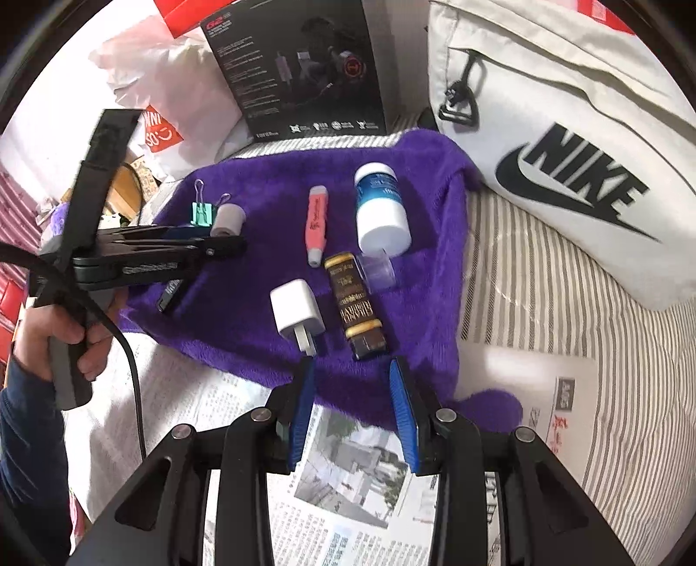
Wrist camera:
Q1. From this vantage point, how far off is the striped bedsheet seen at (522, 270)?
Options: 3in | 7in | 2in | 4in
A1. 7in

Q2. Which object has the greater depth, the spot at (402, 218) or the spot at (549, 423)?
Options: the spot at (402, 218) | the spot at (549, 423)
A2. the spot at (402, 218)

Q3. how far between the spot at (402, 218) and the striped bedsheet seen at (522, 270)
Options: 2in | 4in | 1in
A3. 4in

Q4. Depth to the spot at (564, 408), please.
A4. 4in

Q5. Estimate the camera's range to the spot at (466, 225).
Options: 24in | 6in | 46in | 12in
A5. 6in

